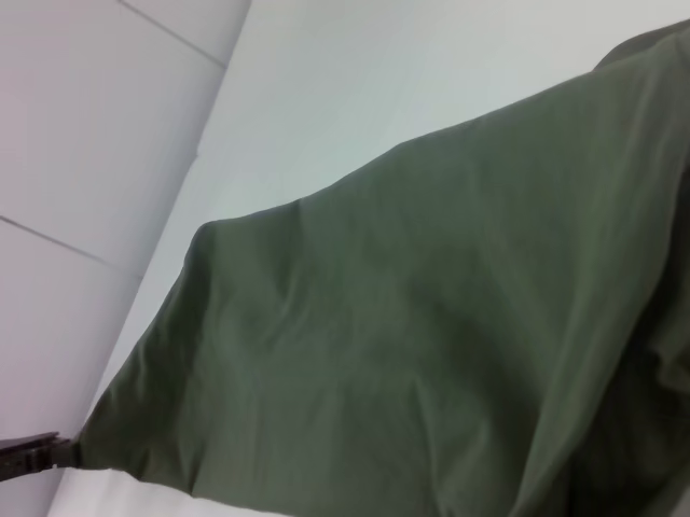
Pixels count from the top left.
the surface at (397, 336) depth estimate (cm): 34.0
the surface at (96, 72) depth estimate (cm): 100.9
the surface at (421, 388) depth estimate (cm): 30.9
the surface at (429, 386) depth estimate (cm): 30.4
the surface at (519, 147) depth estimate (cm): 32.6
